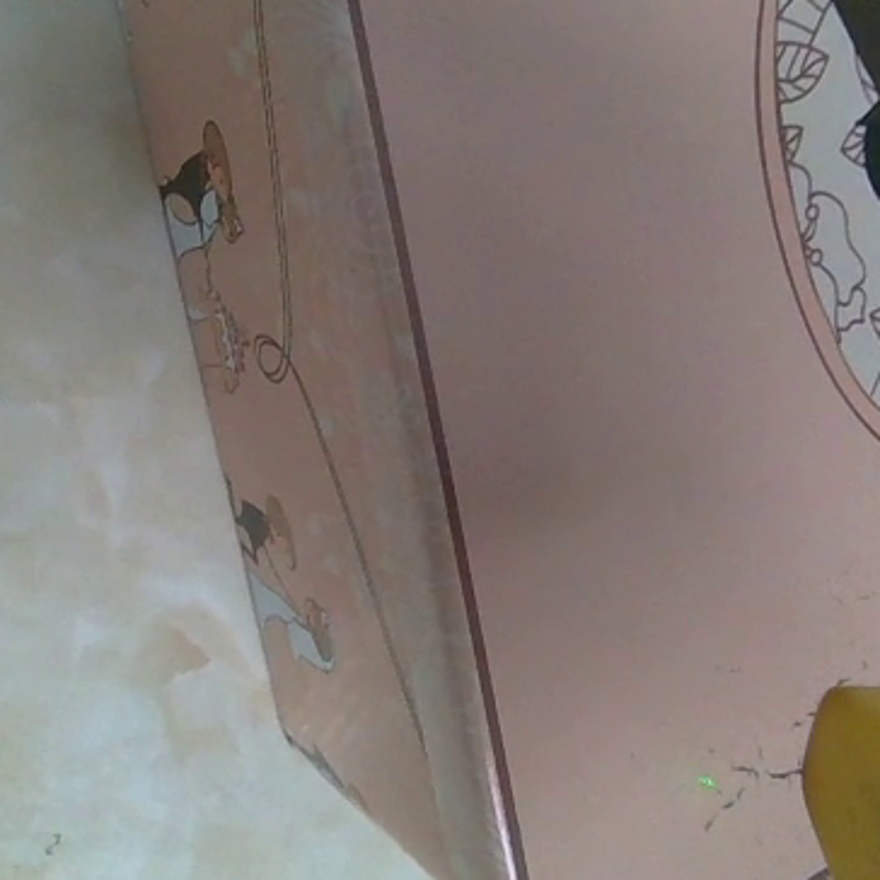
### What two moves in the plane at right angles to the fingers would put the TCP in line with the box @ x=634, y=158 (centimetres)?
right 3.7 cm, up 4.5 cm

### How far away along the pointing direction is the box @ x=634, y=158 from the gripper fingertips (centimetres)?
5.0 cm

